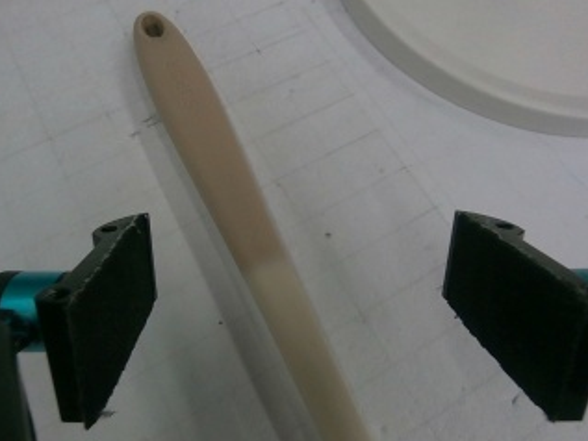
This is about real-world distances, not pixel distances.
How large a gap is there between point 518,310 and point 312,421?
76 millimetres

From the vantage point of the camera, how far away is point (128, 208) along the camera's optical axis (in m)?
0.145

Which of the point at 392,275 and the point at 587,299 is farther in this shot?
the point at 392,275

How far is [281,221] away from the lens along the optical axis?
0.493ft

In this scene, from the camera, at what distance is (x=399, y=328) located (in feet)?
0.467

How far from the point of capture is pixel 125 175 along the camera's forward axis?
0.489 feet

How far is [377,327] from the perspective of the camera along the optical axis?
142 mm

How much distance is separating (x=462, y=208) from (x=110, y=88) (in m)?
0.150

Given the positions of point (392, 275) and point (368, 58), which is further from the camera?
point (368, 58)

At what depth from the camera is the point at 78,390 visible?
6.2 cm

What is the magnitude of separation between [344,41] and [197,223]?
106mm

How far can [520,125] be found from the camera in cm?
17.6

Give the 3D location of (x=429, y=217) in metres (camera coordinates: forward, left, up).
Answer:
(0.158, -0.051, 0.001)

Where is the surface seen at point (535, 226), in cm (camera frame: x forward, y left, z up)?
(16.2, -9.2, -0.2)

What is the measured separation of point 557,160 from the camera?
17.4cm

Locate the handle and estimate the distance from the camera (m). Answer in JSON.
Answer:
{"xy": [208, 138], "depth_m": 0.142}

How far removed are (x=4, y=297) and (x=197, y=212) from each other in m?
0.083
